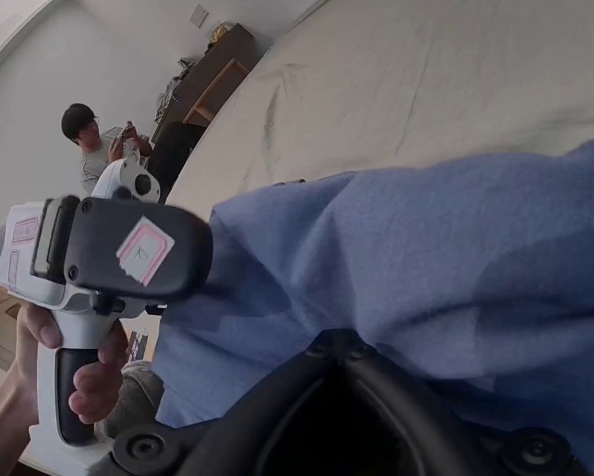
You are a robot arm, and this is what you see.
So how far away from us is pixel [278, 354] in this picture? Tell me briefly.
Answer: Pixel [278, 354] is at a depth of 128 mm.
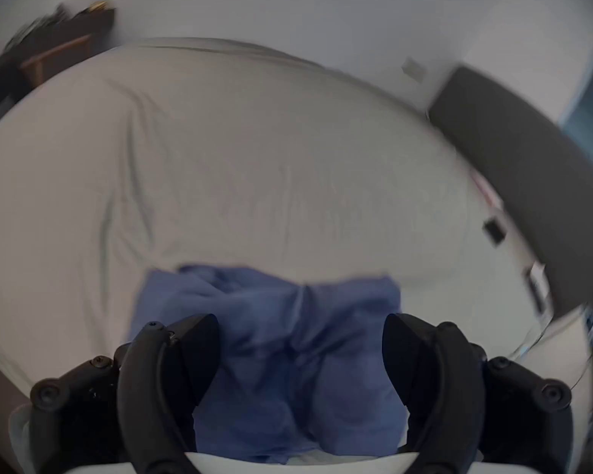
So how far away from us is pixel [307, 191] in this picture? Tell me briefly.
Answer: Pixel [307, 191] is at a depth of 276 mm.
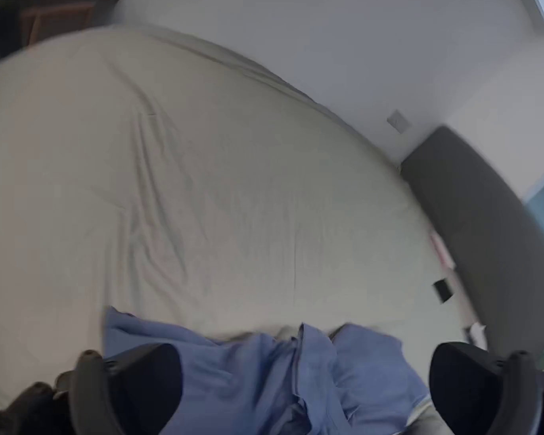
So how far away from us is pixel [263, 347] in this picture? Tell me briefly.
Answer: Pixel [263, 347] is at a depth of 215 mm.
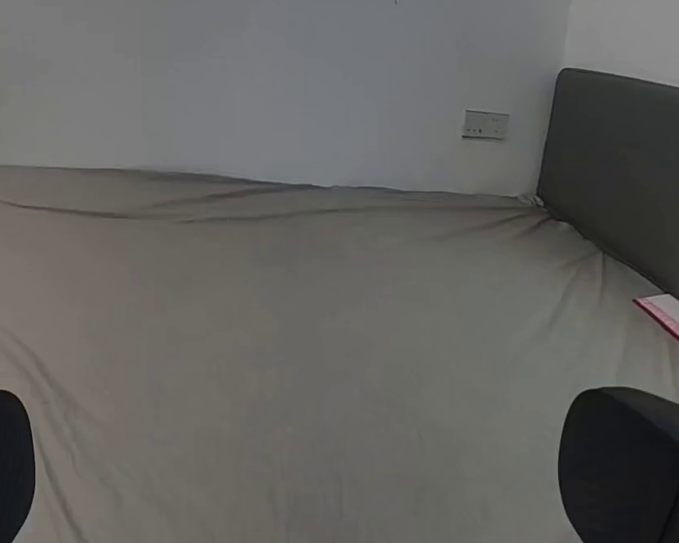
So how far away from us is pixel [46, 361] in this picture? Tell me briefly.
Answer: Pixel [46, 361] is at a depth of 617 mm.
